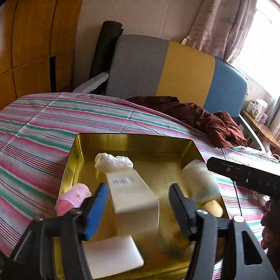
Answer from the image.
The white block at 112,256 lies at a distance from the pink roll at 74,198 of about 9.8 centimetres.
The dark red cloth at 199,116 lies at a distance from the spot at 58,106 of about 53.5 centimetres.
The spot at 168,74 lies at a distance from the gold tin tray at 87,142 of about 81.2 centimetres.
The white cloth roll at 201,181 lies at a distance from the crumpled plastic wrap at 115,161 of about 15.4 centimetres.
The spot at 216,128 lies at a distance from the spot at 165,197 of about 32.0 centimetres.
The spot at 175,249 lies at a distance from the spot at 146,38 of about 112.0 centimetres.
